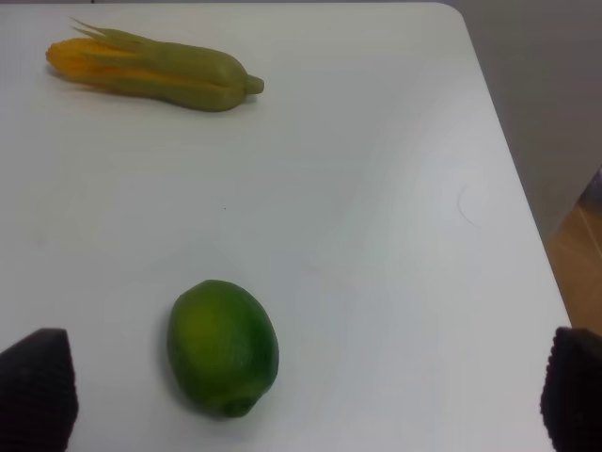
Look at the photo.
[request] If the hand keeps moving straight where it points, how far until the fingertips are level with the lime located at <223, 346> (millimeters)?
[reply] 171 millimeters
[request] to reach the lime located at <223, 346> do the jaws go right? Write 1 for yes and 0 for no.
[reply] 0
